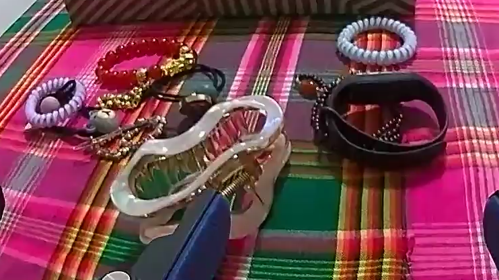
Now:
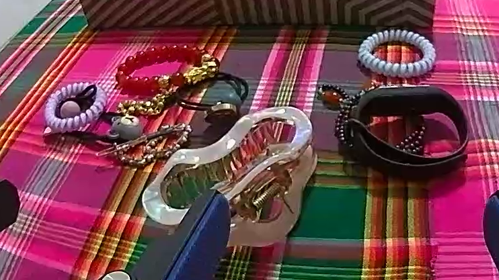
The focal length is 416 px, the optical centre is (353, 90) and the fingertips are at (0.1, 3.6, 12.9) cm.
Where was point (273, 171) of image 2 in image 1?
[241, 160]
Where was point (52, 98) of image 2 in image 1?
[34, 94]
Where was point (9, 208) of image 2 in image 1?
out of view
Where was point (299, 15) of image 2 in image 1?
[279, 5]
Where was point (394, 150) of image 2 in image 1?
[370, 138]
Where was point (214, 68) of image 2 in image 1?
[191, 60]
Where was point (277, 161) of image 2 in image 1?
[244, 149]
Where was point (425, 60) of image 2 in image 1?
[405, 47]
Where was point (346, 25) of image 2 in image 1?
[326, 14]
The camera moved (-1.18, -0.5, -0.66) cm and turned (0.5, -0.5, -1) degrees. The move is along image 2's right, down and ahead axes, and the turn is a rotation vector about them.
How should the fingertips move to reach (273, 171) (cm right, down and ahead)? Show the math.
Match in image 1: (241, 160)
Lens distortion: small
With the camera's turn undone = (241, 160) rotated by (-0.5, 0.5, 1) degrees = (243, 162)
Disparity in x = 243 - 273 = -30 px
Pixels from centre = 243 - 353 = -110 px
Depth = (focal length * move right - pixels from centre * move ahead) / disparity = (416 * (-1.18) - (-110) * (-0.66)) / (-30) = (-490.88 - 72.6) / (-30) = -563.48 / (-30) = 18.8 cm
Right of the camera ~ -3.7 cm
Down from the camera ~ 3.8 cm
Offset = (right, down, depth) - fingertips = (-3.7, 3.8, 18.8) - (0.1, 3.6, 12.9) = (-3.8, 0.2, 5.9) cm
If I closed now, would that point be between the fingertips? no
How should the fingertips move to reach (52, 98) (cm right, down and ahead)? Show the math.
Match in image 1: (34, 94)
Lens distortion: too large to triangulate
Estimated depth ~ 24.6 cm
Right of the camera ~ -22.1 cm
Down from the camera ~ 0.6 cm
Offset = (right, down, depth) - fingertips = (-22.1, 0.6, 24.6) - (0.1, 3.6, 12.9) = (-22.2, -3.0, 11.7) cm
If I closed now, would that point be between the fingertips? no
